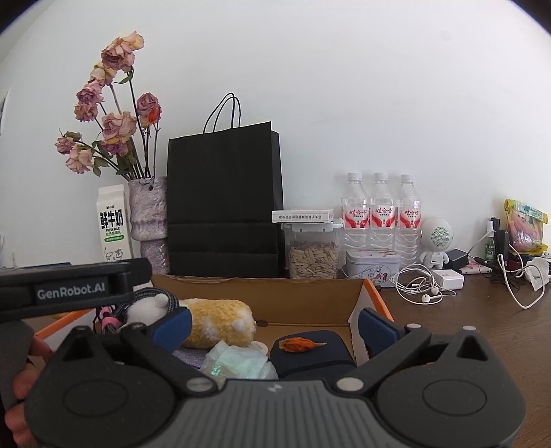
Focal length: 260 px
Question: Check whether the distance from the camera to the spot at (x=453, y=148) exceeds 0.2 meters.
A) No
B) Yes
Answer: B)

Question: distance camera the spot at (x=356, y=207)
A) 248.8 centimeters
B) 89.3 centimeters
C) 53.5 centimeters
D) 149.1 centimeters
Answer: C)

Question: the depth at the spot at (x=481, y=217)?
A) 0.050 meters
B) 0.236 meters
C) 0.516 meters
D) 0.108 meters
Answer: C)

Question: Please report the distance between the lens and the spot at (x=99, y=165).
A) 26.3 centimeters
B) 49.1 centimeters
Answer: B)

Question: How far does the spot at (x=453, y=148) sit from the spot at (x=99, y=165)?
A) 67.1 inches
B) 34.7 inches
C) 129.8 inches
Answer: B)

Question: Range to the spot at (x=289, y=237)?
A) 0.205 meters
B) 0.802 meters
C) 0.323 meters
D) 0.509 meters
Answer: D)

